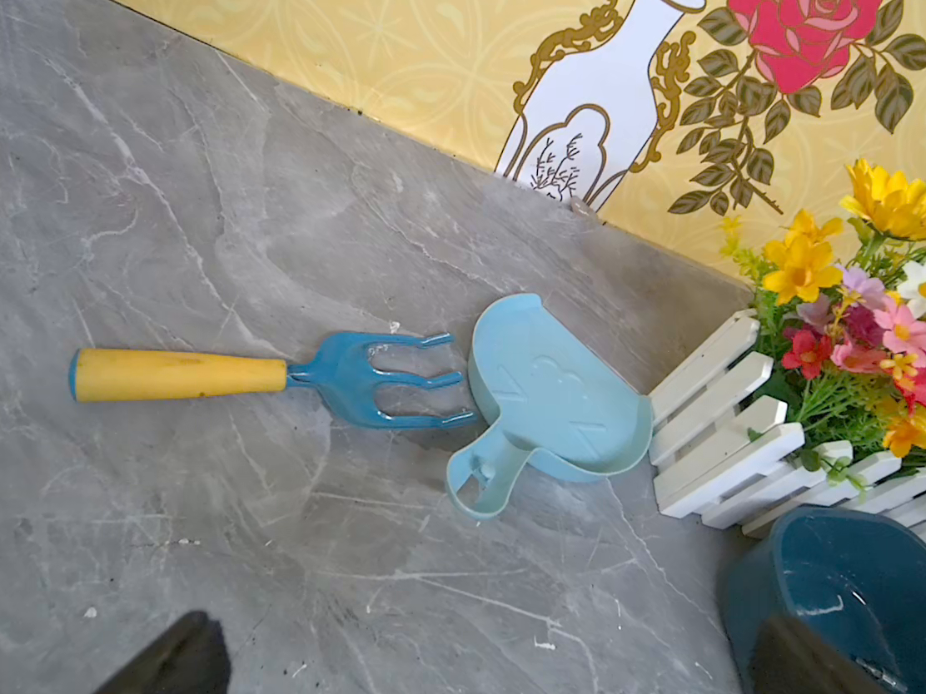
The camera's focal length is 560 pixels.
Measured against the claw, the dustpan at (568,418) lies right.
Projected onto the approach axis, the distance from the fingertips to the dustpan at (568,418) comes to 0.27m.
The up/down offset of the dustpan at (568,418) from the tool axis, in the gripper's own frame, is 0.15m down.
